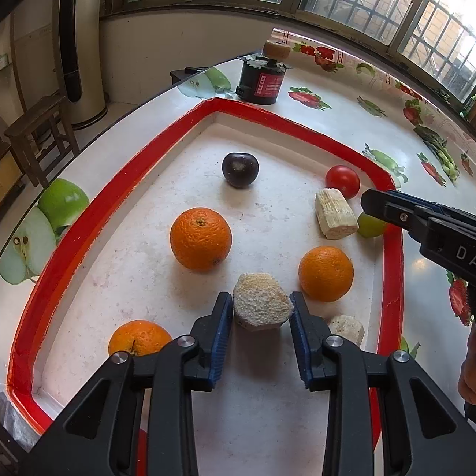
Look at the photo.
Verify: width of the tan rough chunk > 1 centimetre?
yes

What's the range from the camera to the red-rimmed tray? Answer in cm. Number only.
11.1

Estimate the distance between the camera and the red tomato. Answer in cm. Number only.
17.8

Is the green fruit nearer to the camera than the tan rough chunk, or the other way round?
tan rough chunk

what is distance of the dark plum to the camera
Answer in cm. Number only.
16.2

